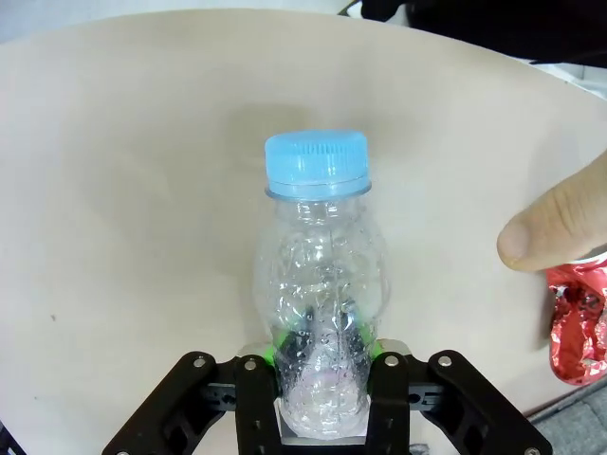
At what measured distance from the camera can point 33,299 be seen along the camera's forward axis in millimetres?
144

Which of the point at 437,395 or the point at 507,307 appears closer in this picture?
the point at 437,395

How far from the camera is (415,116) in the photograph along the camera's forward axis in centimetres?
13.5

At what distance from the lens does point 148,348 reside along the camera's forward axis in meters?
0.164

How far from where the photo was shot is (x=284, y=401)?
11.3cm

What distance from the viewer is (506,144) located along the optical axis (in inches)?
5.72

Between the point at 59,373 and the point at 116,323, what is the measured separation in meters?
0.074

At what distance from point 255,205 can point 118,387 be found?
0.145 m

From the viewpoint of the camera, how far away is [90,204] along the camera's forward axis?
13.1cm

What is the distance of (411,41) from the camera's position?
0.123 m

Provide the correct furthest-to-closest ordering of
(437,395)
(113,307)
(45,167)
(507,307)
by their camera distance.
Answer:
(507,307) > (113,307) > (45,167) > (437,395)

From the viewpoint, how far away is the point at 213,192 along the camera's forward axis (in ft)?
0.452

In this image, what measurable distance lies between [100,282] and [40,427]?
0.186 metres

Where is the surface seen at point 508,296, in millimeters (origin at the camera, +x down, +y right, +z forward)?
(39, 123, 184)

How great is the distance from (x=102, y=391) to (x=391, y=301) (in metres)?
0.183

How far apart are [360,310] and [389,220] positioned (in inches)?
2.32

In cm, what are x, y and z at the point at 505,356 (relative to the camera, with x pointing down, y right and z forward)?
(8.9, 14.1, 20.7)

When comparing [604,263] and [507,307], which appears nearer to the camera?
[604,263]

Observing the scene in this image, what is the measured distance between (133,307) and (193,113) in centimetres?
9.8

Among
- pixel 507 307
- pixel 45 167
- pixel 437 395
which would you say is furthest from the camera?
pixel 507 307

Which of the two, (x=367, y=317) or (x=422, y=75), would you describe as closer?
(x=367, y=317)

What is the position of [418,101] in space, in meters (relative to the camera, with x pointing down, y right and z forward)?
(-0.055, 0.047, 0.133)

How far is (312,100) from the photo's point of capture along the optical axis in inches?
5.04
